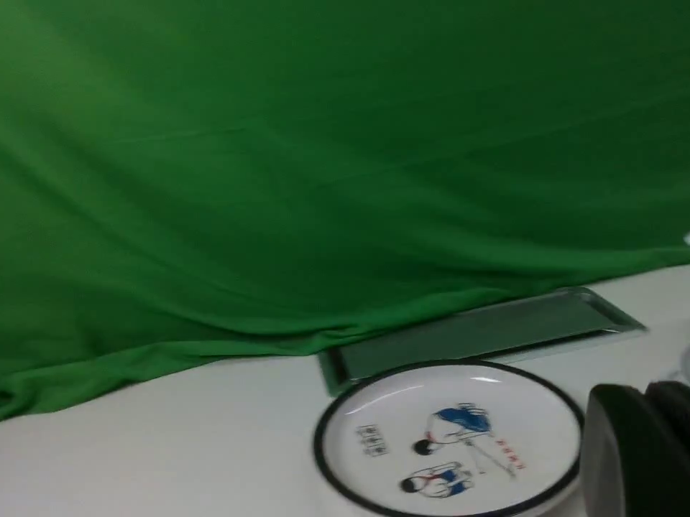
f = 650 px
> Please tell me the depth of point (261, 416) as seen from the camera. Answer in cm. A rough figure will do. Say it as you would aloud.
fifty-four centimetres
> Give the depth of point (537, 45) relative to the camera. Answer in cm. A rough figure will do. Say it as you would aloud.
sixty-two centimetres
> Quick one: depth of point (223, 67) (cm)? A rough figure will do. Say it as you would aloud.
fifty-eight centimetres
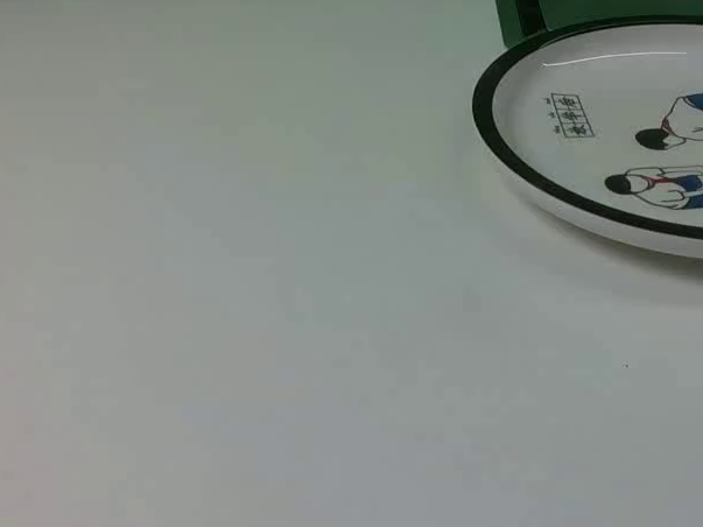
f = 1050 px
> Please tell me the depth of point (588, 285) as seen from the camera. Answer in cm. A rough figure will do. Say it as you would aloud.
thirty-seven centimetres
> Give the depth of point (162, 321) relative to the camera. Answer in cm. A rough figure will do. Say it as you would aloud.
thirty-six centimetres
> Quick one: depth of point (448, 44) (cm)? A rough figure will do. Say it as you would aloud.
fifty-three centimetres
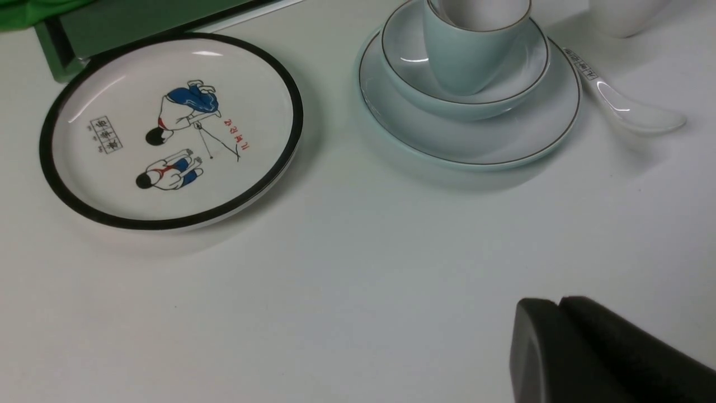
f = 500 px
> Please tell me the depth of point (97, 191) as seen from the camera. Answer in cm. A rough figure will do. Say it as you would aloud.
thirty-six centimetres
> Give the depth of point (347, 75) relative to the camera. Answer in cm. A rough figure will do. Say it as you would aloud.
forty-four centimetres
> Quick one: depth of point (542, 186) (cm)? A rough figure will do. Say it as you would aloud.
thirty-eight centimetres
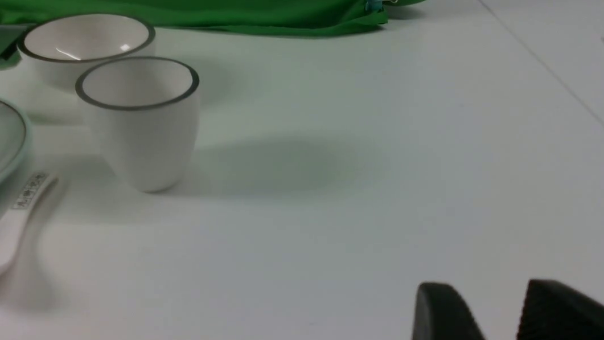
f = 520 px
> Please tell me the depth of point (455, 147) as seen from the camera. Answer in cm. A rough figure will do. Say it as you would aloud.
forty-three centimetres
> Give the depth of point (366, 175) relative to the camera. Answer in cm. A rough figure will do. Say it as you would aloud.
forty centimetres
> Quick one: depth of point (476, 176) (cm)? A rough figure will do. Say it as you would aloud.
forty centimetres
